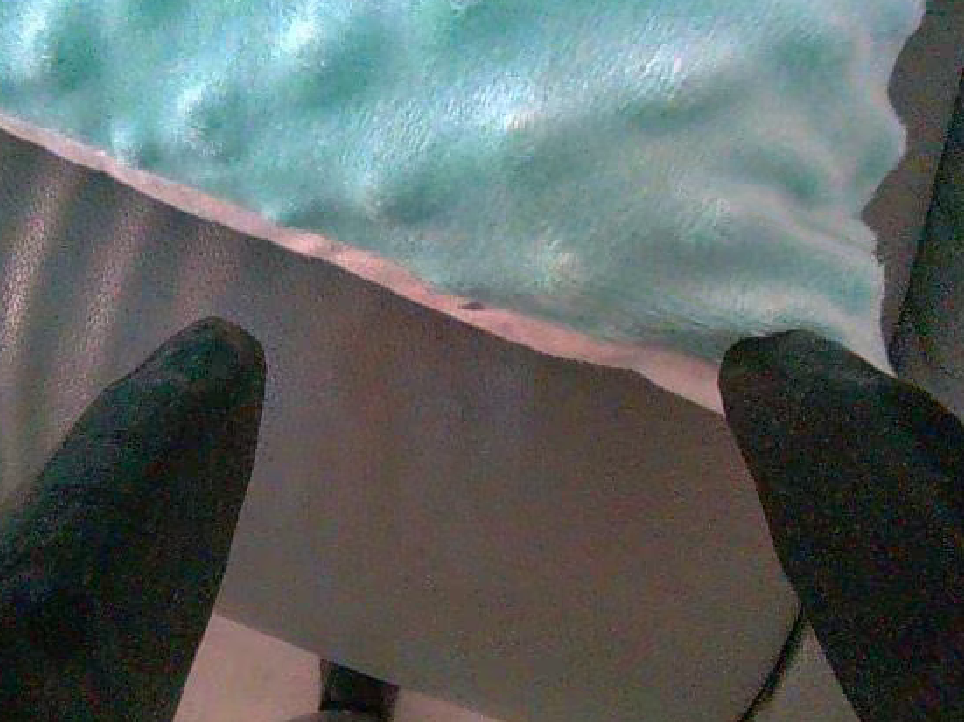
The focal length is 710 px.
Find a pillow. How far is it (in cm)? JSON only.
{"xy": [468, 98], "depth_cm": 8.3}
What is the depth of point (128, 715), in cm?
6.2
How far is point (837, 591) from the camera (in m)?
0.075
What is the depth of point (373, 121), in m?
0.088
